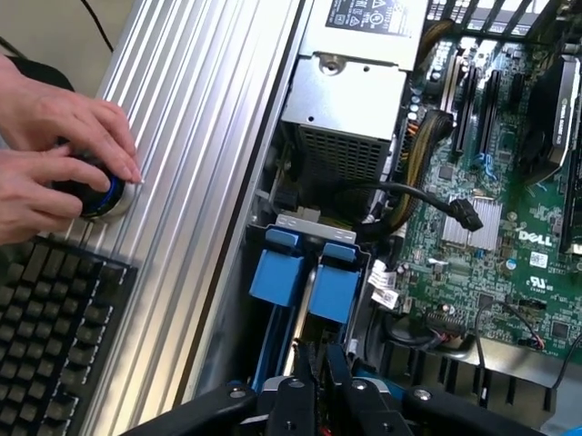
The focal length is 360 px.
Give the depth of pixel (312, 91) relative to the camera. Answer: 0.201 metres
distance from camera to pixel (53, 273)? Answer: 0.340 metres
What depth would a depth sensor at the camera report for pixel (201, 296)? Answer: 0.352 metres
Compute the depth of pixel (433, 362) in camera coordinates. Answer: 0.225 metres
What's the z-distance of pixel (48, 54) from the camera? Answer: 1.486 metres
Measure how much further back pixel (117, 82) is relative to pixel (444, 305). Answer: 0.136 metres
